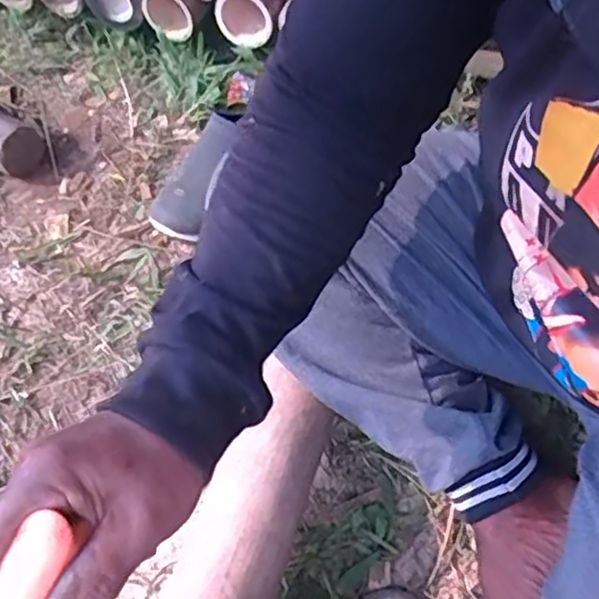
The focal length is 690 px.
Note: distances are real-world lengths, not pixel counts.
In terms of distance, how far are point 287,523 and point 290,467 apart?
0.146 ft

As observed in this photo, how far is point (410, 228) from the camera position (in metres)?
0.519

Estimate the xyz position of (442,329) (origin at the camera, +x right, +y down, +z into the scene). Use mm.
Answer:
(112, 23, 532)

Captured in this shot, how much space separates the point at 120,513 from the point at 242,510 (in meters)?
0.218

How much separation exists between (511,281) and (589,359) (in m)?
0.083

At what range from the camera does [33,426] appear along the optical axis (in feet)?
2.289

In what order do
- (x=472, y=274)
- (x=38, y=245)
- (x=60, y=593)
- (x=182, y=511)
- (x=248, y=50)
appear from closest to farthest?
1. (x=60, y=593)
2. (x=182, y=511)
3. (x=472, y=274)
4. (x=38, y=245)
5. (x=248, y=50)

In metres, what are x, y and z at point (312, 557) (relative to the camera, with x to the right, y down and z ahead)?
(0.012, 0.229, 0.597)

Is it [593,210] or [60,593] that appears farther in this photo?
[60,593]

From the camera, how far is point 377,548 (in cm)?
59.7

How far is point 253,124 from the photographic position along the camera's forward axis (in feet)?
1.263

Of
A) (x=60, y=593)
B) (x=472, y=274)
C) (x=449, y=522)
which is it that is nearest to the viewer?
(x=60, y=593)

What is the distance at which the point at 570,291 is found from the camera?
34.8cm

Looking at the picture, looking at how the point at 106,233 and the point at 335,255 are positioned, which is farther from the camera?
the point at 106,233

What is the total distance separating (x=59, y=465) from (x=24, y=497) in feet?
0.063

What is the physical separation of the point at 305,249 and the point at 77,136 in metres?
0.692

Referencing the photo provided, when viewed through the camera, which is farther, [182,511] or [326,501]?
[326,501]

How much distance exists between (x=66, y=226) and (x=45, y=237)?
0.028 meters

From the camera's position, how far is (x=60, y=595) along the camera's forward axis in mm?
296

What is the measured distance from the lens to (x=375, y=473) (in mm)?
651

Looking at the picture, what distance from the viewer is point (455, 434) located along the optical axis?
0.551 metres

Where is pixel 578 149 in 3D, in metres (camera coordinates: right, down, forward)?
(0.101, -0.054, 0.249)

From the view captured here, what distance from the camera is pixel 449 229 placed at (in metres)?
0.525
